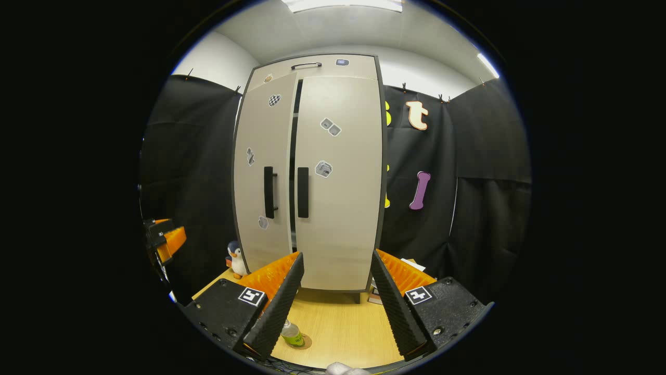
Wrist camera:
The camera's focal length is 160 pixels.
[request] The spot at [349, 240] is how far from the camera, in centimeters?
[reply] About 44.8 cm from the camera.
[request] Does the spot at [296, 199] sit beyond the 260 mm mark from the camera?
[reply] yes
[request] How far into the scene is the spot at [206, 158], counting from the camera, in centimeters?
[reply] 74.6 cm, roughly.
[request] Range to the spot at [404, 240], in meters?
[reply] I'd estimate 0.958 m.
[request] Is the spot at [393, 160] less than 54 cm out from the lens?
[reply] no
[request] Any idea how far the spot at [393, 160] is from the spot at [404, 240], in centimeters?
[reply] Approximately 60.2 cm.
